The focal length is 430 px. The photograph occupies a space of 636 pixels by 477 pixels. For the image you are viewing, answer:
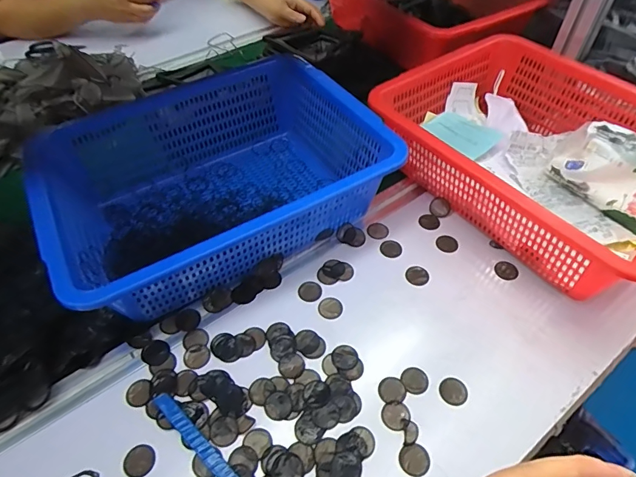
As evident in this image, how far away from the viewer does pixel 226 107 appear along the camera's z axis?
0.63 meters

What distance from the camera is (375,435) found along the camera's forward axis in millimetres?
409

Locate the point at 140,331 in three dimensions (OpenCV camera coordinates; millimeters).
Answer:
(-193, 101, 469)

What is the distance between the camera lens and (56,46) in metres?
0.78

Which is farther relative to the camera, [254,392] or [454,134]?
[454,134]

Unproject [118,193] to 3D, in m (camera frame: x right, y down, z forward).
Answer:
(-0.279, -0.062, 0.602)

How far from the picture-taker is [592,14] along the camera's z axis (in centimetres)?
60.8

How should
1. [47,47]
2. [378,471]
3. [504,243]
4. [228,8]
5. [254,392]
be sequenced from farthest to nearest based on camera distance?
1. [228,8]
2. [47,47]
3. [504,243]
4. [254,392]
5. [378,471]

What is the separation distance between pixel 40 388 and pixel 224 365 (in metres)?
0.18

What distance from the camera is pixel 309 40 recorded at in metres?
0.84

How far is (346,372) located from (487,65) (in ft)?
1.74

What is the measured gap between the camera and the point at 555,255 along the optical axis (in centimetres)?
48.2

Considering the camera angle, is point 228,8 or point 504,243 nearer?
point 504,243

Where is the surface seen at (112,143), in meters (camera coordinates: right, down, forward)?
(-0.284, -0.131, 0.596)

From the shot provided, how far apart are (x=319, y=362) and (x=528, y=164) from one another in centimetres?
40.3

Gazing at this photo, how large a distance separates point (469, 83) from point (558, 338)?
0.41 meters

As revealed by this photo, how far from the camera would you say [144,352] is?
45.7cm

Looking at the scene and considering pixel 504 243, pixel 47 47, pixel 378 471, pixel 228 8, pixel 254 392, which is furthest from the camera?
pixel 228 8

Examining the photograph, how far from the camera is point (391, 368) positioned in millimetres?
449

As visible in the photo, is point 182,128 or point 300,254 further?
point 182,128

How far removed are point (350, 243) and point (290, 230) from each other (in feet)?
0.33

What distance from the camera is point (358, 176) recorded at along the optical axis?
1.527ft

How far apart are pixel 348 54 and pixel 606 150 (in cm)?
45.6
